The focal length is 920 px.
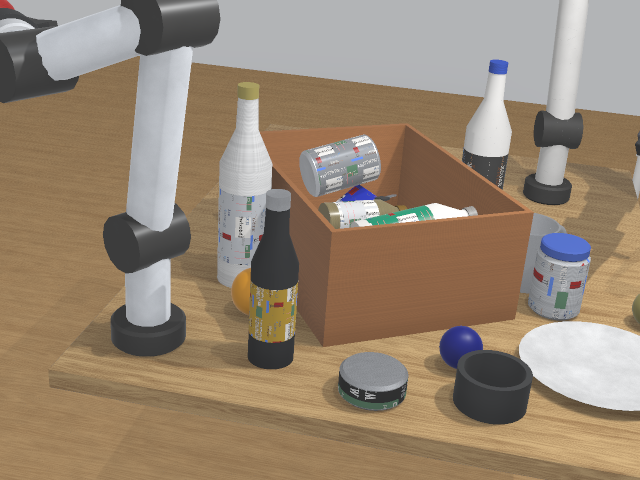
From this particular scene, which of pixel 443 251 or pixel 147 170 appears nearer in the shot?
pixel 147 170

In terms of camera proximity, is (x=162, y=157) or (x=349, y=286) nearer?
(x=162, y=157)

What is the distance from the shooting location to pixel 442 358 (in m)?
1.20

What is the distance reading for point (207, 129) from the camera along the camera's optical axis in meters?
4.87

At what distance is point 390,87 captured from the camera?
19.271 feet

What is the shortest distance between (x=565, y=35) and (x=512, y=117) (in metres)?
3.85

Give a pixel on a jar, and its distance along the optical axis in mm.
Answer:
(559,276), 1305 mm

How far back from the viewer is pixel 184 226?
1154 millimetres

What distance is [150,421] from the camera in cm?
253.5

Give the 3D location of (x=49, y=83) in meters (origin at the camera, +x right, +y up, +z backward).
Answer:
(-0.301, 0.174, -1.018)

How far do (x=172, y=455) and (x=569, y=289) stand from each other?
1.42m

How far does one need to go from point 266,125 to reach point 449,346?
12.866 ft

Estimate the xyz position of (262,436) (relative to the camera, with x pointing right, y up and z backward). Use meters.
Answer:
(-0.157, -0.538, -2.506)

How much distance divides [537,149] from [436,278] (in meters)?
3.85

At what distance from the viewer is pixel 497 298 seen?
4.281 ft

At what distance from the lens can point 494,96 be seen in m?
1.50

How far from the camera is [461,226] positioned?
1.23 meters

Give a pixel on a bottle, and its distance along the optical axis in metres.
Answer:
[273, 288], 1.123 metres

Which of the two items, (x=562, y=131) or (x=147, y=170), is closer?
(x=147, y=170)
